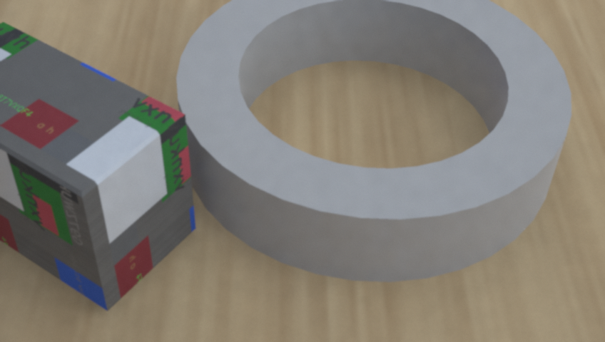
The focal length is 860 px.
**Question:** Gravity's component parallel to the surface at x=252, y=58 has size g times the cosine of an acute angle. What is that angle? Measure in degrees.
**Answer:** 0 degrees

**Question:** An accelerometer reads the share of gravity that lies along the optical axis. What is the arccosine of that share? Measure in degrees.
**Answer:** 45 degrees

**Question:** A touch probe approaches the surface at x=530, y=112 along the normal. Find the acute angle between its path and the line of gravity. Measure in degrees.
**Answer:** 0 degrees

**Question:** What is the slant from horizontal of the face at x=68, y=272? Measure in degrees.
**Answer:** 90 degrees

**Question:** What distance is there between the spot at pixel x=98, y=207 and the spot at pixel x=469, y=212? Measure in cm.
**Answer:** 8.7 centimeters

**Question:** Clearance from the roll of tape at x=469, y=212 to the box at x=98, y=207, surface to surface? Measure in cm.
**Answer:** 0.7 centimeters

